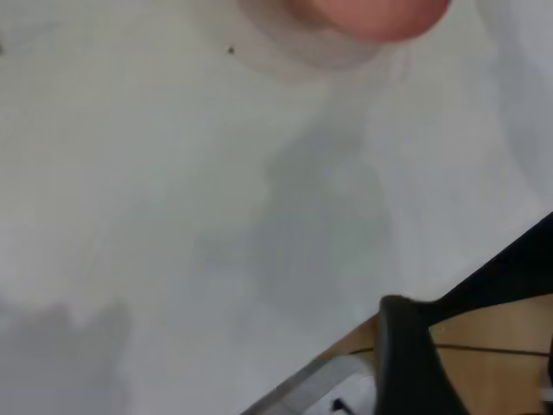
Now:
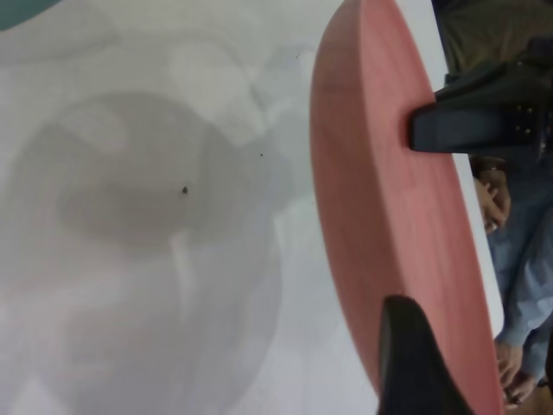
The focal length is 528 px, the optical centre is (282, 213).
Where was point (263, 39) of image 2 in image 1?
out of view
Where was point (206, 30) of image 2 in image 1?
out of view
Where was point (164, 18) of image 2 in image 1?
out of view
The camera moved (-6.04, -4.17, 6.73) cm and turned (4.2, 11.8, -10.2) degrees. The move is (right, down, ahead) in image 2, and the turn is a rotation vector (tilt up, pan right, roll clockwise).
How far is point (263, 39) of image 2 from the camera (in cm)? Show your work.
In image 1: out of view, so can't triangulate
Depth by eye: about 36.4 cm
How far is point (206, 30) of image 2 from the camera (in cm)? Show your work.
In image 1: out of view, so can't triangulate
Depth by eye: about 32.9 cm
